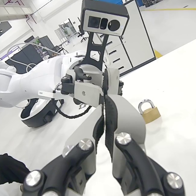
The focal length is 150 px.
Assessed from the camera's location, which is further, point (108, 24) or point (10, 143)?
point (10, 143)

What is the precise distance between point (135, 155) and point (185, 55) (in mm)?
539

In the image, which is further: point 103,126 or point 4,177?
point 4,177

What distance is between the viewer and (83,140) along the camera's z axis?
8.7 centimetres

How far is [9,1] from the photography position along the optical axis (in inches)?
229.56

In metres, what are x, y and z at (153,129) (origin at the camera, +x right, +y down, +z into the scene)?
(0.126, 0.070, 0.330)

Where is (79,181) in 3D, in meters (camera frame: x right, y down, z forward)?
(-0.011, 0.049, 0.082)

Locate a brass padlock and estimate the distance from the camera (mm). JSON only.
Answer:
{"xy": [149, 112], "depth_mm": 342}

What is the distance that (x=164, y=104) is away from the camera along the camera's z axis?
37.2 cm

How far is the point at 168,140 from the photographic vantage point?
11.29 inches

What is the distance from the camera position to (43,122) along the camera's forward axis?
93.85 inches

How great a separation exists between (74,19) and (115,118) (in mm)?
6872

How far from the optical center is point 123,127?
0.10 metres

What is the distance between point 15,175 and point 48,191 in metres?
1.06

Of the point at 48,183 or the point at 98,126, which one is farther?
the point at 98,126

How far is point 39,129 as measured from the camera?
236.2 centimetres

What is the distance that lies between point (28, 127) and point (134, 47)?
2.29 meters

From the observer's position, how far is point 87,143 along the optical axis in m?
0.09
